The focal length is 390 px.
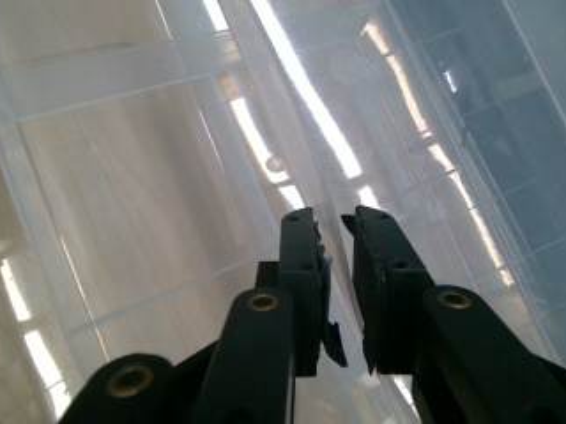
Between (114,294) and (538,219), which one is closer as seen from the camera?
(114,294)

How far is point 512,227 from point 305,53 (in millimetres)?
227

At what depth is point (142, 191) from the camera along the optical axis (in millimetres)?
270

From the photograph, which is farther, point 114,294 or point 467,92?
point 467,92

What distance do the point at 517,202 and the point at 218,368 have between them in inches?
13.51

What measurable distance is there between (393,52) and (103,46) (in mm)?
230

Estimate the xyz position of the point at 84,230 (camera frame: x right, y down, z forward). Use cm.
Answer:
(-12.9, 1.2, 25.7)

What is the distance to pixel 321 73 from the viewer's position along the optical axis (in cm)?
31.1

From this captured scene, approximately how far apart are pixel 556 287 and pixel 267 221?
253 millimetres

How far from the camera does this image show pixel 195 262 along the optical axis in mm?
268

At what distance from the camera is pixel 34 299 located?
0.796ft

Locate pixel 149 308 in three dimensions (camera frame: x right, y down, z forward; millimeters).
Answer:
(-87, 63, 255)

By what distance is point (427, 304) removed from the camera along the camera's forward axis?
2.72 inches

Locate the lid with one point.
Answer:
(344,292)

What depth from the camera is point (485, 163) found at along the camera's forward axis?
0.324 metres

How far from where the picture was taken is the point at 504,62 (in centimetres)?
34.0

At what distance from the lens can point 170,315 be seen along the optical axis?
25.7 cm
